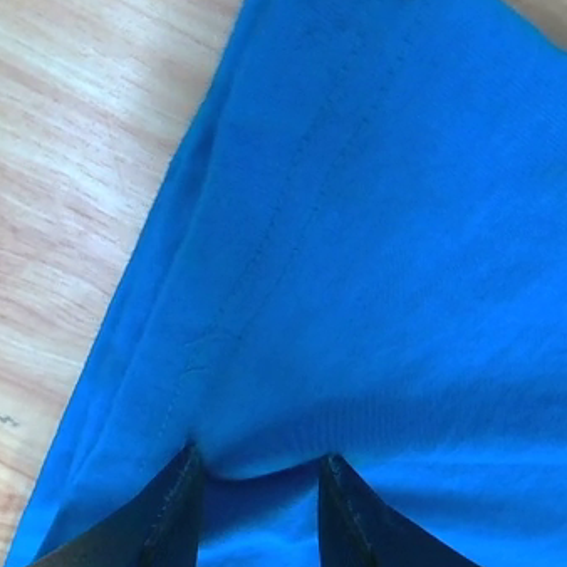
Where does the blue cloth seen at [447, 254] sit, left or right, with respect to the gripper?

Right

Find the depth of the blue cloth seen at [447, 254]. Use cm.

13 cm

